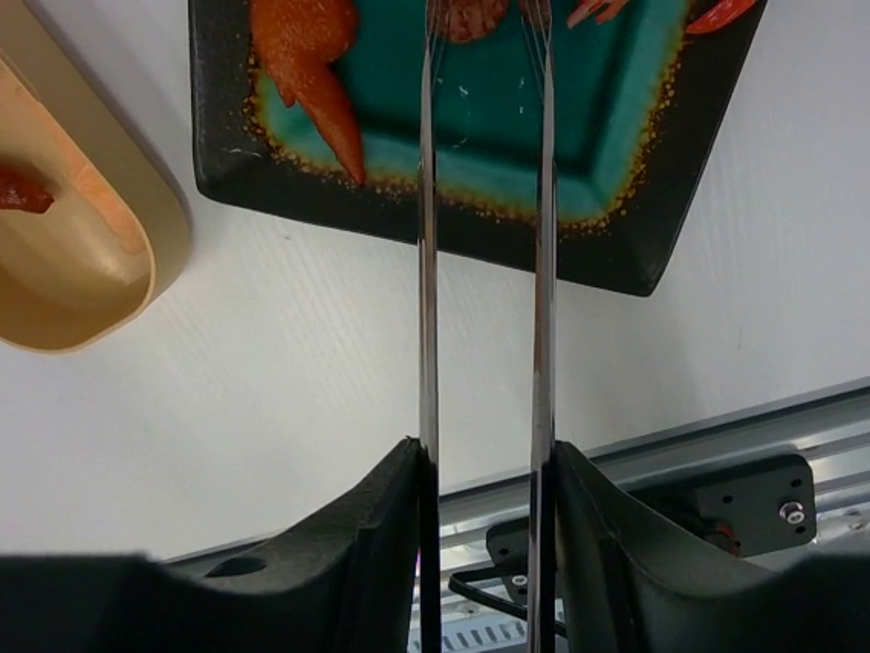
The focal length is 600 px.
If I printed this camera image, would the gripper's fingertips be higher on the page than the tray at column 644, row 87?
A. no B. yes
A.
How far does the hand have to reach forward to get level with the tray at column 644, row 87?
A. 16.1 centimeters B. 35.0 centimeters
A.
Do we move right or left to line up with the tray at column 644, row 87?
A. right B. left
A.
